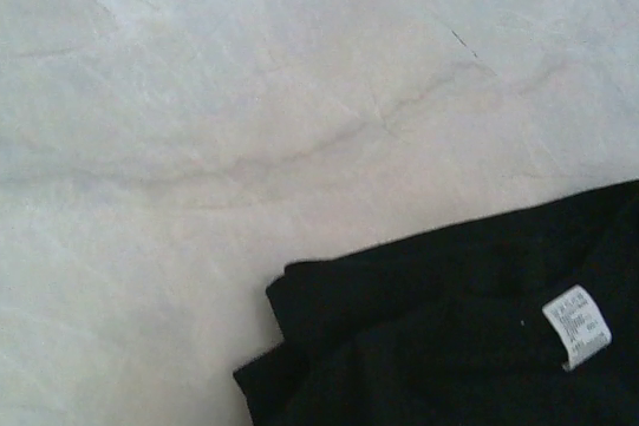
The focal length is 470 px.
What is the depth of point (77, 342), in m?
0.16
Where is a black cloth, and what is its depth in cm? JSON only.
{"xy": [421, 346], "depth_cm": 16.5}
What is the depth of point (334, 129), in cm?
20.0
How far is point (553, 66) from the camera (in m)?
0.25
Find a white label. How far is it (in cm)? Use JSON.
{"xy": [573, 313], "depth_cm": 18.5}
